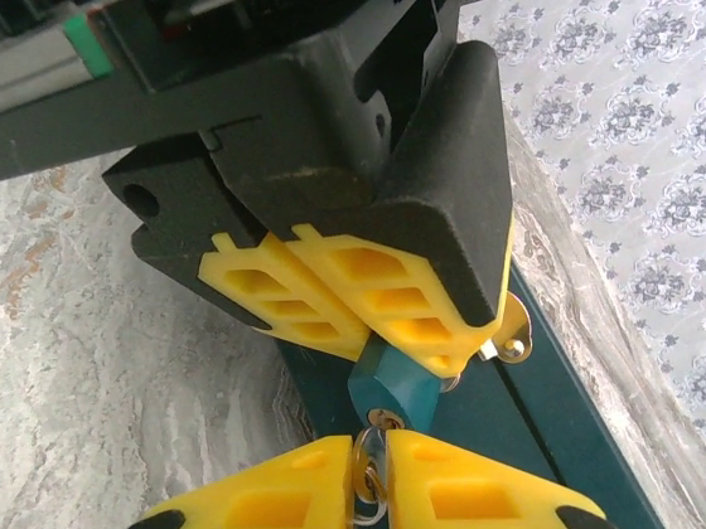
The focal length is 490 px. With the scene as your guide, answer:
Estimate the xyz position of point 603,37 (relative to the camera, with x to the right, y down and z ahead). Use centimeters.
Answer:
(26.6, -24.2, 51.4)

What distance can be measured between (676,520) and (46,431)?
0.412 meters

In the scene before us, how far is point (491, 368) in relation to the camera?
0.130 m

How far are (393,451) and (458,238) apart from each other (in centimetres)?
3.9

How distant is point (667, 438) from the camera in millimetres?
415

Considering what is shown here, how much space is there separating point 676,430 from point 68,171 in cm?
51.0

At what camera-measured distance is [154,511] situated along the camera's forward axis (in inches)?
2.59

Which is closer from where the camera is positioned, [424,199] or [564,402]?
[424,199]

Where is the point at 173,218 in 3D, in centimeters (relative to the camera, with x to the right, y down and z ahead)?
(-2.8, -0.7, 7.8)

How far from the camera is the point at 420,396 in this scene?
0.103m

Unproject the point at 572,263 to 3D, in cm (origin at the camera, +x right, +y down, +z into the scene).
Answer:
(21.3, -0.1, 46.9)

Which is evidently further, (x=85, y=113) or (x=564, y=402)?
(x=564, y=402)

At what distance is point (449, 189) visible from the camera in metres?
0.063

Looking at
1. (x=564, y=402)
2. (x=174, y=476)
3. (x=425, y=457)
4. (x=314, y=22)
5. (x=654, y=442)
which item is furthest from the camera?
(x=654, y=442)

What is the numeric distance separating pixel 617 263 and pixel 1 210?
1.752ft

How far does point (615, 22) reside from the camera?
1.654 ft

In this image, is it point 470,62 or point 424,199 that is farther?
point 470,62

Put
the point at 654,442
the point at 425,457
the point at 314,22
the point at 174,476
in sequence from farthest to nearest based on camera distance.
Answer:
1. the point at 654,442
2. the point at 174,476
3. the point at 425,457
4. the point at 314,22

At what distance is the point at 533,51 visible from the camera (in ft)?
1.853

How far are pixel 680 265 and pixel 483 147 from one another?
0.504m

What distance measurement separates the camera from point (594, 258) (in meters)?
0.510

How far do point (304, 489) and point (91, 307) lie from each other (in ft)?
0.445

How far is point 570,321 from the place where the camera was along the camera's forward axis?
40.6cm
